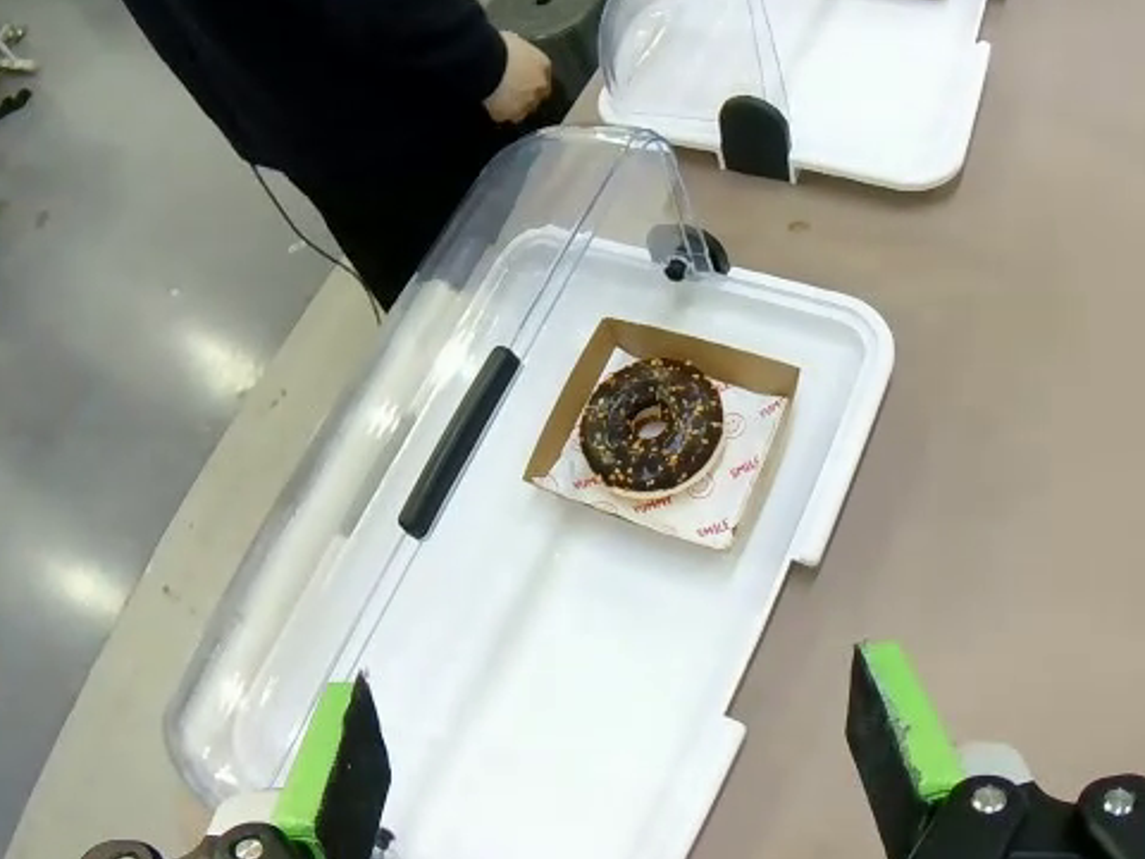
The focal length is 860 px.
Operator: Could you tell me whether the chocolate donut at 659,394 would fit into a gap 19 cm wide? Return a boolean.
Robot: true
